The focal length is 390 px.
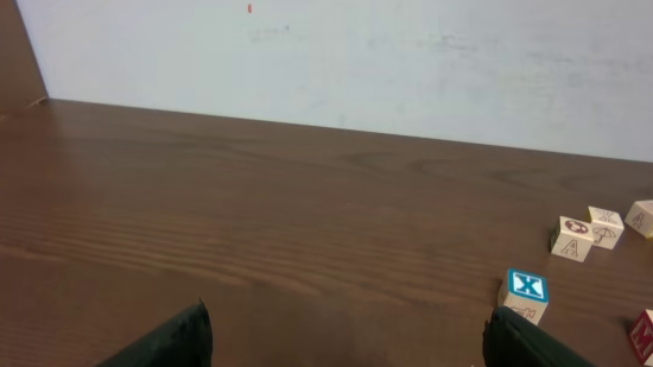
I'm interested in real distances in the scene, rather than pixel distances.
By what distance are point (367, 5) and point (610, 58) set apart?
0.339 metres

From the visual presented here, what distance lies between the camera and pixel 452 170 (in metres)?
0.514

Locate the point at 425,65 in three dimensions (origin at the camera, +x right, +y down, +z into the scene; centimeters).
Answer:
(14.2, -16.8, 54.5)

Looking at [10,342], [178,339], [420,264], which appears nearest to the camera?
[178,339]

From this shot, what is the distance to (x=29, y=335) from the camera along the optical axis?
0.918 ft

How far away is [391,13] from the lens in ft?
1.703

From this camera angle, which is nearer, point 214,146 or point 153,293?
point 153,293

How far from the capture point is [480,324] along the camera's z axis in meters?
0.296

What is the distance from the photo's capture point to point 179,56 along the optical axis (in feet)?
1.962

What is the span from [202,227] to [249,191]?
7.7cm

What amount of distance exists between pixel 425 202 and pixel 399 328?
185 millimetres

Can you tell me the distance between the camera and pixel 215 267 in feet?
1.124

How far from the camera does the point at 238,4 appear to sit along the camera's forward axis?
0.546 meters

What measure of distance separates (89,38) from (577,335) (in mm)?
728

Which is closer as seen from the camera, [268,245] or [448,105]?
[268,245]

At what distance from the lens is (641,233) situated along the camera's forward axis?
1.324 ft

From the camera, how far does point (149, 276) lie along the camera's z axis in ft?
1.086

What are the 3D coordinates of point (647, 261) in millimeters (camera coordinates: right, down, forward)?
(325, 79, 366)

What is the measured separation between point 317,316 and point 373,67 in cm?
38.2

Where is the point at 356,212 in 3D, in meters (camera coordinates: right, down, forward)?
(0.034, 0.031, 0.423)

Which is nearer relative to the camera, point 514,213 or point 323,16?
point 514,213

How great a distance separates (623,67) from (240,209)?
1.772 ft

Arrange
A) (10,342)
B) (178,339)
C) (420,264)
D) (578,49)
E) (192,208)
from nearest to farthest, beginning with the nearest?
(178,339) → (10,342) → (420,264) → (192,208) → (578,49)
